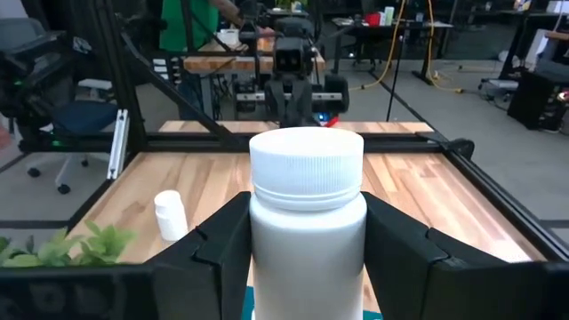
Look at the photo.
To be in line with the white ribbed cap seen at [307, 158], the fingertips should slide 0.004 metres to the left.
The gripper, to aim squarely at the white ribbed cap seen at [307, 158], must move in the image up.
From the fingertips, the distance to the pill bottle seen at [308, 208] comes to 0.032 metres.
